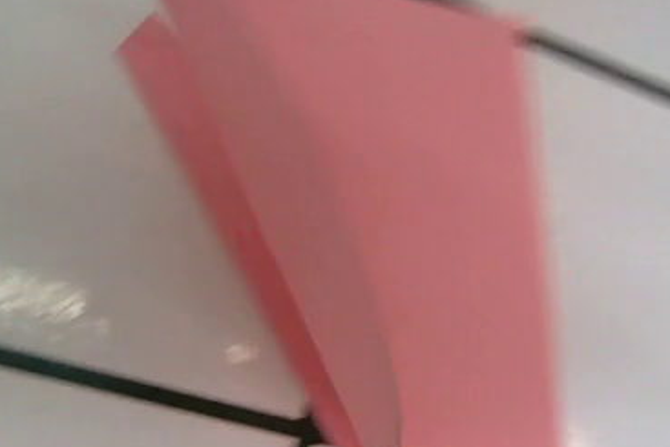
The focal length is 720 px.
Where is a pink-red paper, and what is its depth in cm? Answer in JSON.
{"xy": [345, 124], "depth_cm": 14.6}
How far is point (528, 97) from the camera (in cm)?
16.9
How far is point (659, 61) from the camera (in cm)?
18.1
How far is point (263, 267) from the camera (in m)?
0.15
